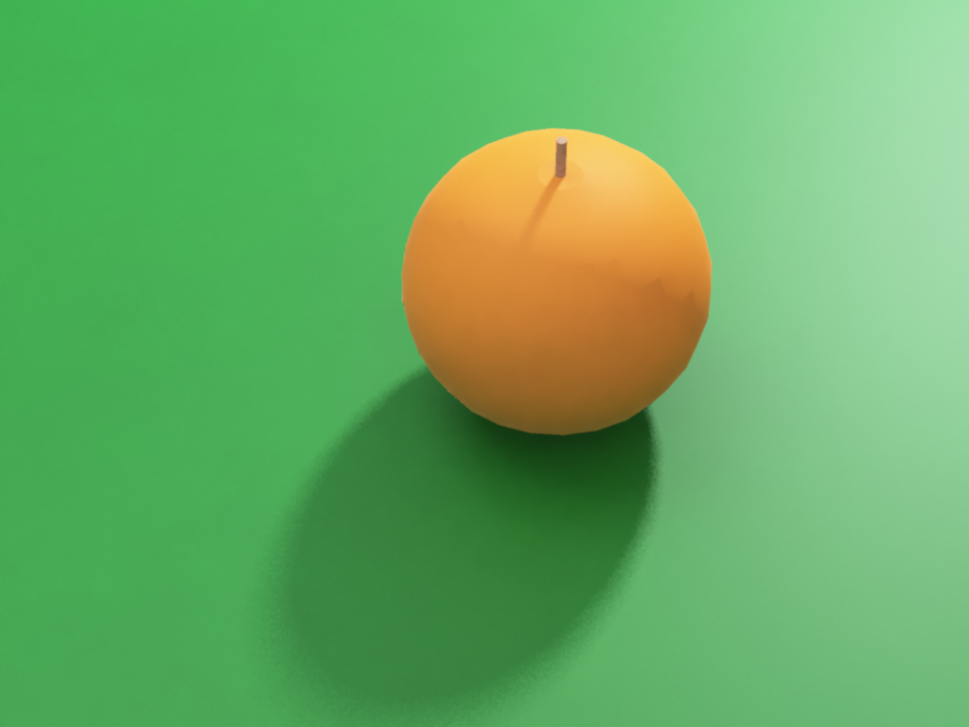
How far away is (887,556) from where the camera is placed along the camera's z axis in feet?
2.099

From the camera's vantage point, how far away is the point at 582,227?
0.622 meters

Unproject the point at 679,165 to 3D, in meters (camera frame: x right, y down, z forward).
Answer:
(0.052, -0.052, 0.735)

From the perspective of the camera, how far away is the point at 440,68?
30.04 inches

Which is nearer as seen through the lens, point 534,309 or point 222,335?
point 534,309

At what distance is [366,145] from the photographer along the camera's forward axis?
0.740 metres

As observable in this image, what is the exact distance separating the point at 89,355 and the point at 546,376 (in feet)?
0.411

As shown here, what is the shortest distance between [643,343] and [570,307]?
0.066ft

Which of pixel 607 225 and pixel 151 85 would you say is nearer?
pixel 607 225

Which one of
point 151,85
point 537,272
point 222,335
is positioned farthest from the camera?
point 151,85

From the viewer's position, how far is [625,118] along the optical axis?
2.456ft

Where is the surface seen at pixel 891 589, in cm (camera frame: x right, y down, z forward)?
(9.3, 5.1, 63.3)

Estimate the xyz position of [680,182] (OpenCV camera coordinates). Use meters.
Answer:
(0.052, -0.048, 0.731)

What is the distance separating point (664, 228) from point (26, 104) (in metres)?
0.207

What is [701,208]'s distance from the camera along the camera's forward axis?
72.3cm

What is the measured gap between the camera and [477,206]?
2.065ft

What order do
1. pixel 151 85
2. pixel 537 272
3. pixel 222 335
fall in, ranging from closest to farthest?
1. pixel 537 272
2. pixel 222 335
3. pixel 151 85

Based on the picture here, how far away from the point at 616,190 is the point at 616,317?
0.098 ft

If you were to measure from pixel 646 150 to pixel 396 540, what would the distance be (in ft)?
0.497

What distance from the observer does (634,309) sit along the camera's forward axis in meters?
0.623

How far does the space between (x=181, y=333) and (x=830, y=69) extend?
200 millimetres

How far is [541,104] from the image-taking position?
753 mm
